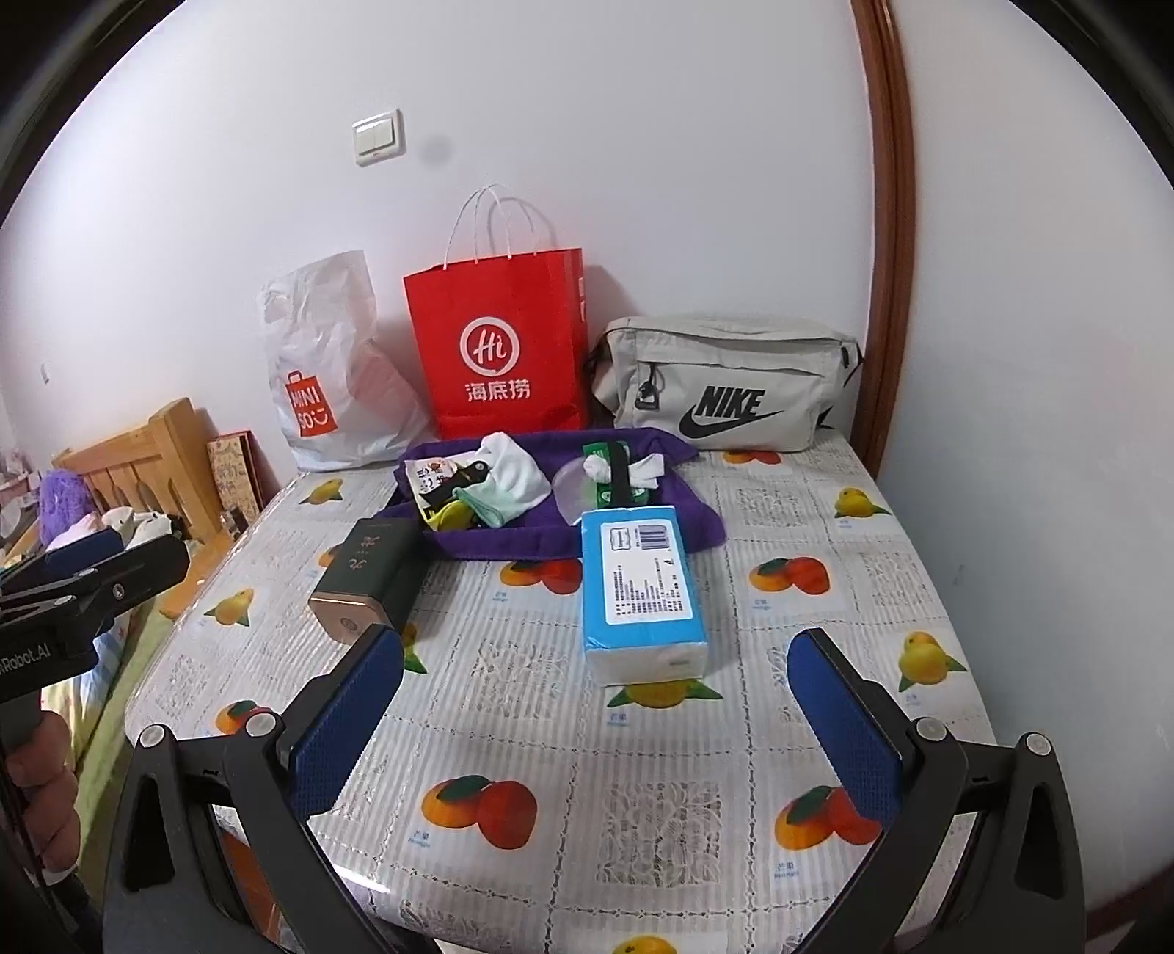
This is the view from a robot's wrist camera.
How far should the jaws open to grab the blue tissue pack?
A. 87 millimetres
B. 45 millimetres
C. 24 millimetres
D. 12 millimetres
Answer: A.
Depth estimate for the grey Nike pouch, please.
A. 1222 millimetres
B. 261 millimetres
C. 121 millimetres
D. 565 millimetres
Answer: D.
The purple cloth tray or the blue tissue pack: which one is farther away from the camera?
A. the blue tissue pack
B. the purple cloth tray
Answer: B.
